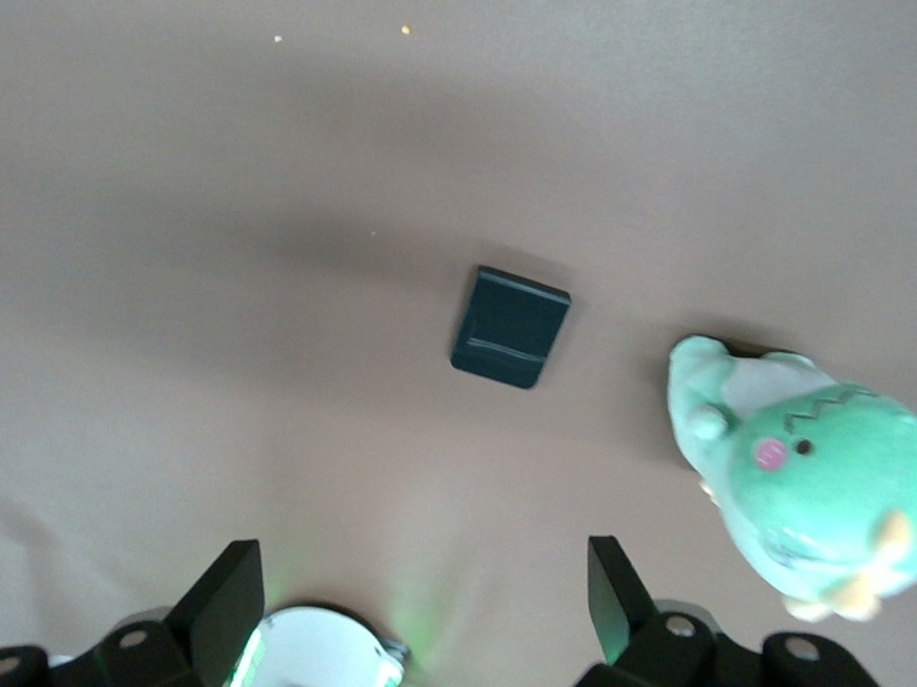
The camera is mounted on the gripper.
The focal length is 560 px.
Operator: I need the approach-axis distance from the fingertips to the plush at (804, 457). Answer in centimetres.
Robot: 11.1 centimetres.
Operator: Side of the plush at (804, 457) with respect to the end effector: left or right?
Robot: The plush at (804, 457)? right.
